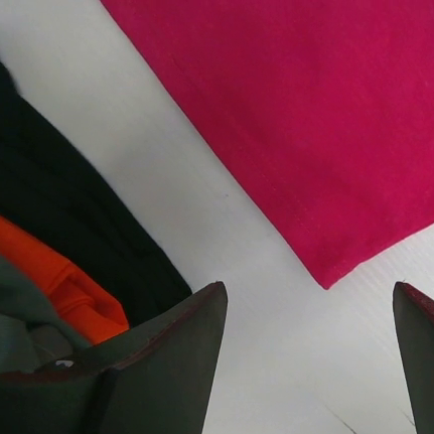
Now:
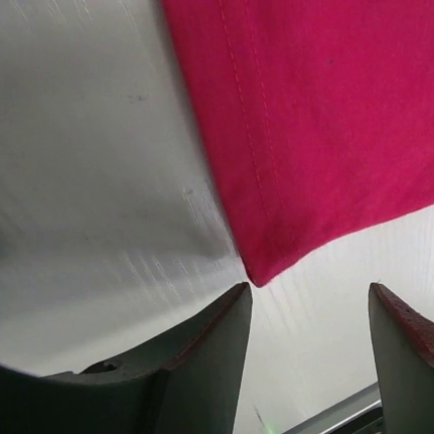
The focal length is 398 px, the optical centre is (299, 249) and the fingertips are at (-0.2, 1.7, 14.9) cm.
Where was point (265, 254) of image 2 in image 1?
[322, 266]
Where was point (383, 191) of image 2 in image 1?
[402, 206]
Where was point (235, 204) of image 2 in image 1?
[288, 236]
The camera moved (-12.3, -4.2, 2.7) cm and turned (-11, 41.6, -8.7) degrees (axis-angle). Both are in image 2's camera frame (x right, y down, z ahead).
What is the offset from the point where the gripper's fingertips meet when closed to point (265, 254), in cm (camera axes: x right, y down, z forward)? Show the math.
Match in image 1: (322, 266)
Lens distortion: small
Without the rotation = (322, 266) rotated by (11, -41.6, 8.7) degrees = (-14, 156)
Parallax in x = -14 - 265 = -279 px
Pixels from centre = -14 - 299 = -313 px
Depth = (focal length * move right - pixels from centre * move ahead) / parallax = (398 * (-12.3) - (-313) * 2.7) / (-279) = (-4895.4 - (-845.1)) / (-279) = -4050.3 / (-279) = 14.5 cm
Right of the camera = (x - centre x) * depth / focal length = (265 - 299) * 14.5 / 398 = -1.2 cm
Down from the camera = (y - centre y) * depth / focal length = (254 - 249) * 14.5 / 398 = 0.2 cm
From the fingertips = (right, down, depth) - fingertips = (-1.2, 0.2, 14.5) - (-0.2, 1.7, 14.9) = (-1.0, -1.5, -0.4) cm
Between the fingers? maybe
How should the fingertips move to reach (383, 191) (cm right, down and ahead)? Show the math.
Match in image 1: (402, 206)
Lens distortion: small
Without the rotation = (402, 206) rotated by (11, -41.6, 8.7) degrees = (107, 109)
Parallax in x = 107 - 383 = -276 px
Pixels from centre = 107 - 299 = -192 px
Depth = (focal length * move right - pixels from centre * move ahead) / parallax = (398 * (-12.3) - (-192) * 2.7) / (-276) = (-4895.4 - (-518.4)) / (-276) = -4377 / (-276) = 15.9 cm
Right of the camera = (x - centre x) * depth / focal length = (383 - 299) * 15.9 / 398 = 3.4 cm
Down from the camera = (y - centre y) * depth / focal length = (191 - 249) * 15.9 / 398 = -2.3 cm
From the fingertips = (right, down, depth) - fingertips = (3.4, -2.3, 15.9) - (-0.2, 1.7, 14.9) = (3.6, -4.0, 1.0) cm
Between the fingers? no
